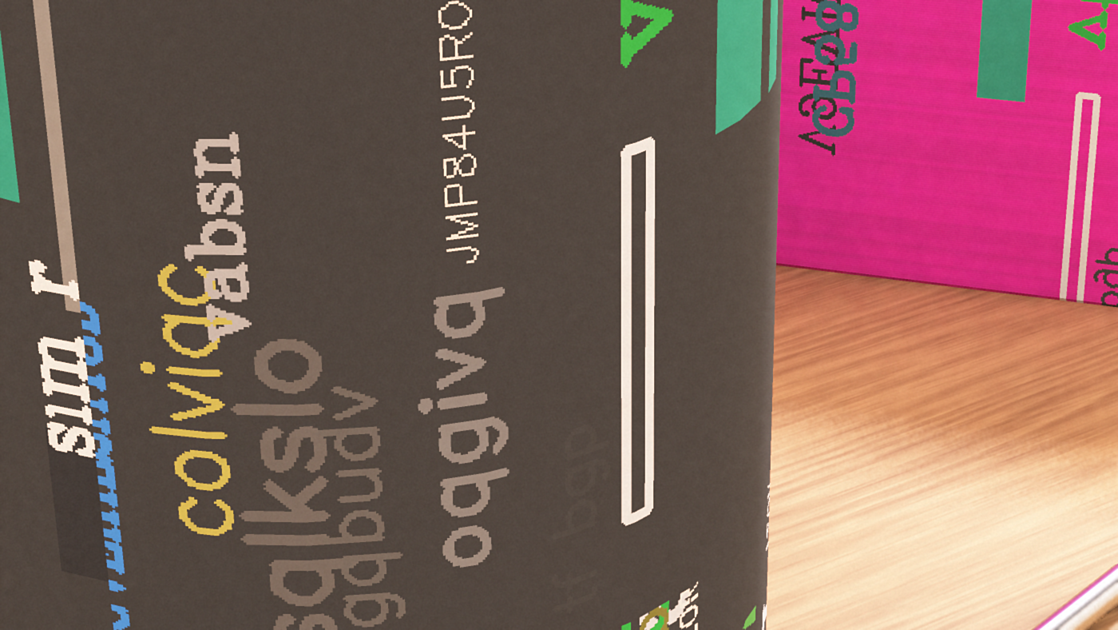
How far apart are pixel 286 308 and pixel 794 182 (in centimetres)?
25.0

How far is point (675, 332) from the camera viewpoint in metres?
0.210

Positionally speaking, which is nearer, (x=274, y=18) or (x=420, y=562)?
(x=274, y=18)

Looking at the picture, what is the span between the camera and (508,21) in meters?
0.188

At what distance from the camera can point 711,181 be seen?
0.686ft

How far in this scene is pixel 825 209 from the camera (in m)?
0.433

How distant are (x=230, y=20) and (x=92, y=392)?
1.42 inches

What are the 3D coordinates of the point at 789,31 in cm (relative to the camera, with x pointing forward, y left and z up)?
(42.2, -4.1, 5.0)

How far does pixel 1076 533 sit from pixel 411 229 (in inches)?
7.31

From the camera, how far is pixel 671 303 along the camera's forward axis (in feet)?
0.685

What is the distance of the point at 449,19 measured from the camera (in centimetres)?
18.6

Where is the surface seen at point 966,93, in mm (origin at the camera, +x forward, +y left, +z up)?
(416, -71, 38)

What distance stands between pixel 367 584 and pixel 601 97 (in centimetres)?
4.6

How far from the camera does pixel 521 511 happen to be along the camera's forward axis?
206mm

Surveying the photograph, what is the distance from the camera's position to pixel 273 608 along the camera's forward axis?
205mm

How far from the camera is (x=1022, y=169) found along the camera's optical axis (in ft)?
1.371

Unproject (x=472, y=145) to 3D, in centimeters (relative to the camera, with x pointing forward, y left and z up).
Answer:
(19.1, 0.7, 1.3)

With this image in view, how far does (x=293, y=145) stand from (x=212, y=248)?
1.1cm

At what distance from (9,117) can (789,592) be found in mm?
173
